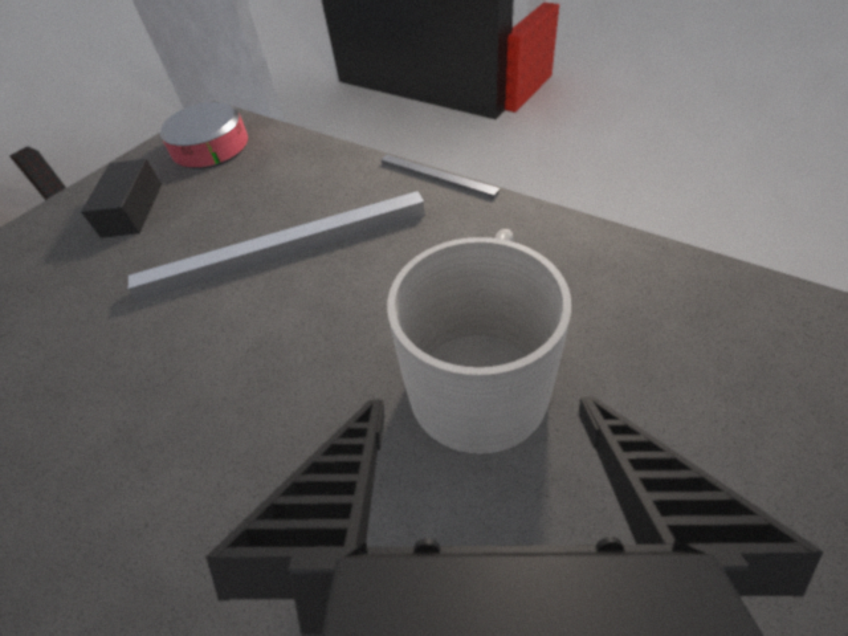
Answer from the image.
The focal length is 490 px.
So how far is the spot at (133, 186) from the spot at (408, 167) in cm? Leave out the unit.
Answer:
26.2
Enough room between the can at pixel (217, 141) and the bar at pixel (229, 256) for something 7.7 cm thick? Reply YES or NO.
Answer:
YES
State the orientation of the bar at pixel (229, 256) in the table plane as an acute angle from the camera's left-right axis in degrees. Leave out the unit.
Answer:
20
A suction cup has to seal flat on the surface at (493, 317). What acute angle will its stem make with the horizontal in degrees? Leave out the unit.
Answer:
2
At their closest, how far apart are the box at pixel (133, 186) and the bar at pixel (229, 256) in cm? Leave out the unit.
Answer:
7.8
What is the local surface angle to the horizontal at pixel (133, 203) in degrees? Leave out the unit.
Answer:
89
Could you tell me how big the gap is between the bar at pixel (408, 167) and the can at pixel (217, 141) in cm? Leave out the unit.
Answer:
16.2
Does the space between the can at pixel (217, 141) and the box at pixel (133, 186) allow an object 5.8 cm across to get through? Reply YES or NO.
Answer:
NO
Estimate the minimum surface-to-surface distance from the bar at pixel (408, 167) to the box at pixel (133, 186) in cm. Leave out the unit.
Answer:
23.3
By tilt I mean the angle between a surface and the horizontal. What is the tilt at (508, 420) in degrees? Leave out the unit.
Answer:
89
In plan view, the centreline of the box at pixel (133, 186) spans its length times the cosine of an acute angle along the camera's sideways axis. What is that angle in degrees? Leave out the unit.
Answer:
86
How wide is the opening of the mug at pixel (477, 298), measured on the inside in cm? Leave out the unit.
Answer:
8.8
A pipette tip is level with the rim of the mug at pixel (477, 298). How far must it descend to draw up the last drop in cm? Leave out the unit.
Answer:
8.7
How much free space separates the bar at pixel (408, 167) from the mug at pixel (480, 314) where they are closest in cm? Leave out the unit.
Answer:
12.5
